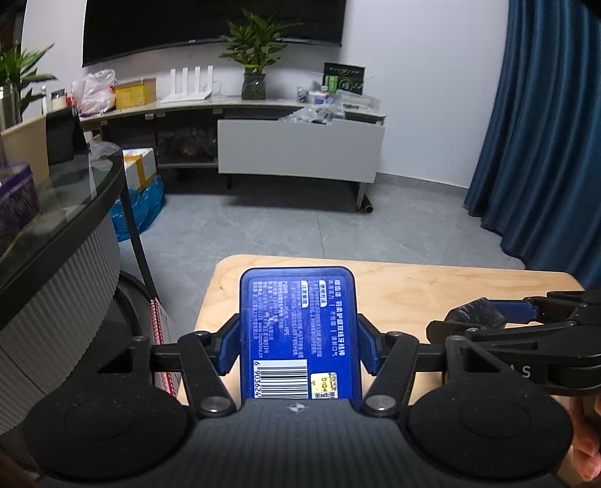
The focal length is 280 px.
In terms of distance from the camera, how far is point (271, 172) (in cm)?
100.9

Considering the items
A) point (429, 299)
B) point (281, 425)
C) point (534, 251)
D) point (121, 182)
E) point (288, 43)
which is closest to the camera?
point (281, 425)

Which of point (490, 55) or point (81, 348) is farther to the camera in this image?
point (490, 55)

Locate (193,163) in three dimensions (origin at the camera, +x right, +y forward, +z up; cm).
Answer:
(-44.9, 108.8, 40.1)

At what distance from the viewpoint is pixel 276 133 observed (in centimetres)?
91.6

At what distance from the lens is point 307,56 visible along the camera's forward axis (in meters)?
1.092

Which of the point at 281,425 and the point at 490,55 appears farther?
the point at 490,55

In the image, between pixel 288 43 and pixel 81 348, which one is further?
pixel 288 43

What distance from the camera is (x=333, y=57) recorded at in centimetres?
109.2

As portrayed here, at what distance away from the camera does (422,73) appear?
1.095 m

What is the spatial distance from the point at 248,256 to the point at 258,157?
2.497ft

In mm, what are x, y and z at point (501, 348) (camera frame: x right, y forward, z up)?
(99, 106, -45)

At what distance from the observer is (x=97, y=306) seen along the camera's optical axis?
34.6 cm

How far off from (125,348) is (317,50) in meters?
1.428

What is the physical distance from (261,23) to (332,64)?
0.389 metres

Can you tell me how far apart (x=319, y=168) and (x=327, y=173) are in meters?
0.035

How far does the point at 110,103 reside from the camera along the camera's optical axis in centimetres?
92.3

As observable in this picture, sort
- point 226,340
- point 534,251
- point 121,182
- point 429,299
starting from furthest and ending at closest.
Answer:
point 534,251
point 121,182
point 429,299
point 226,340

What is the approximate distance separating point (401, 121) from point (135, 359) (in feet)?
5.064

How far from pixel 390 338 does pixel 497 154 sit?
1543 millimetres

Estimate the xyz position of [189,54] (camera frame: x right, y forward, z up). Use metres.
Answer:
(-0.528, 1.014, 0.981)

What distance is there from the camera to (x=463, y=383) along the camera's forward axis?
6.1 centimetres

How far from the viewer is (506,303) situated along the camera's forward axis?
179 mm
